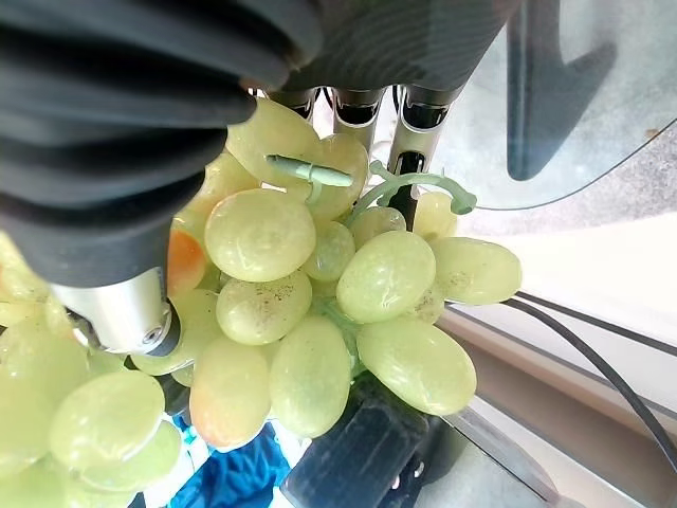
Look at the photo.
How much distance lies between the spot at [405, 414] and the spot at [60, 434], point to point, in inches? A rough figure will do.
4 inches or so.
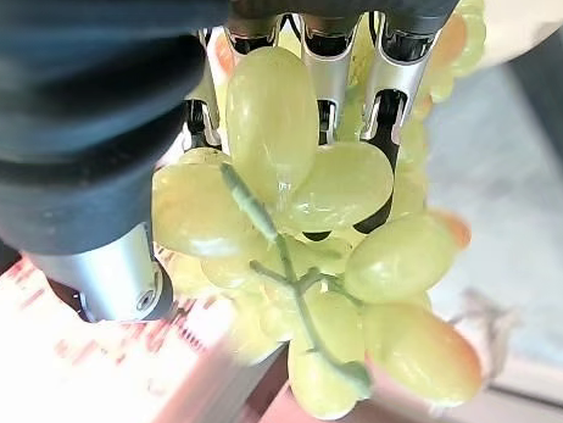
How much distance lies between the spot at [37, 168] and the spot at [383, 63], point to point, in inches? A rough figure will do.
4 inches or so.
